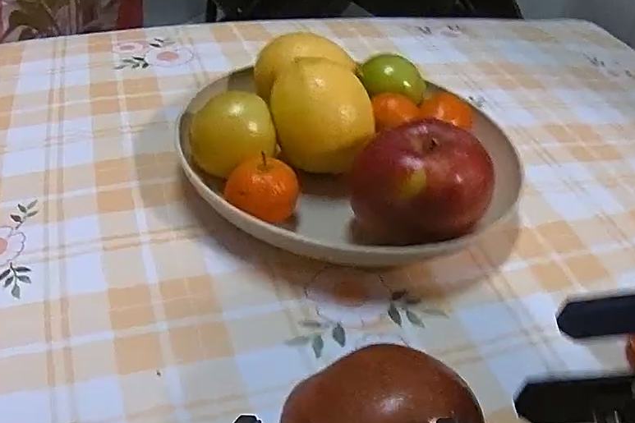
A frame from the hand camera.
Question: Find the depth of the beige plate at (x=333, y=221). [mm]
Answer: 314 millimeters

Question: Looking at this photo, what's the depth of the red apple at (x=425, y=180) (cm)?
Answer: 26.2 centimeters

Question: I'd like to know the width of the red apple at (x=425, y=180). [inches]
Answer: 2.6 inches

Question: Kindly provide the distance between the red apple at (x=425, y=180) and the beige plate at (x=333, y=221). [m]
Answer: 0.067 meters

